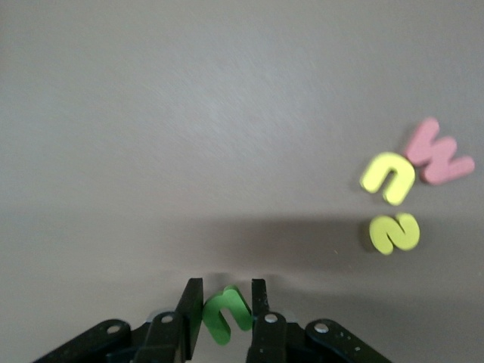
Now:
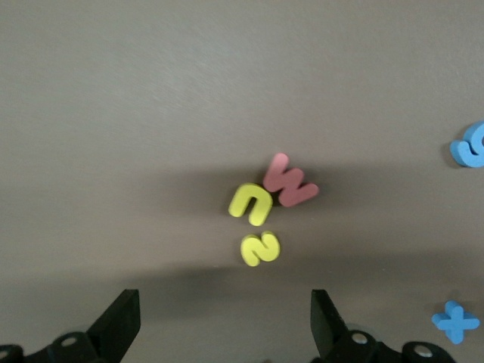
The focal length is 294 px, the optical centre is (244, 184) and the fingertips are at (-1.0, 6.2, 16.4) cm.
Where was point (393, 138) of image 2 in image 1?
out of view
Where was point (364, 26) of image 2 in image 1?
out of view
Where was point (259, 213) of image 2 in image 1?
[398, 189]
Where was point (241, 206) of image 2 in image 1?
[377, 179]
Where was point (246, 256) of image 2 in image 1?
[376, 240]
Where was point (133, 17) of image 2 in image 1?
out of view
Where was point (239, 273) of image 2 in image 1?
[365, 261]
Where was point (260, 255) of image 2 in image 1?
[394, 240]
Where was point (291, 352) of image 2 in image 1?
out of view
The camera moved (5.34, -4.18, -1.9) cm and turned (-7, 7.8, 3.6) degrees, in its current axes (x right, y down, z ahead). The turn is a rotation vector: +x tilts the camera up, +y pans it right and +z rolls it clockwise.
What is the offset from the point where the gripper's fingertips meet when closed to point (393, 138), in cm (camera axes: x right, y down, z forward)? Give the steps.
In image 1: out of view, so can't triangulate
Estimated depth ≈ 18.9 cm
Right of the camera = (x − centre x) × depth ÷ focal length = (393 − 244) × 18.9 ÷ 294 = 9.6 cm
Down from the camera = (y − centre y) × depth ÷ focal length = (138 − 184) × 18.9 ÷ 294 = -3.0 cm
From the fingertips = (right, down, depth) − fingertips = (9.6, -3.0, 18.9) − (-1.0, 6.2, 16.4) = (10.6, -9.2, 2.5) cm
If I closed now, would that point be between the fingertips? no
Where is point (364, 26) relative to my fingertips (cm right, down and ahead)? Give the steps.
In image 1: out of view, so can't triangulate
Estimated depth ≈ 17.7 cm
Right of the camera ≈ 7.3 cm
Down from the camera ≈ -9.7 cm
From the fingertips = (right, down, depth) − fingertips = (7.3, -9.7, 17.7) − (-1.0, 6.2, 16.4) = (8.3, -15.9, 1.3) cm
If I closed now, would that point be between the fingertips? no
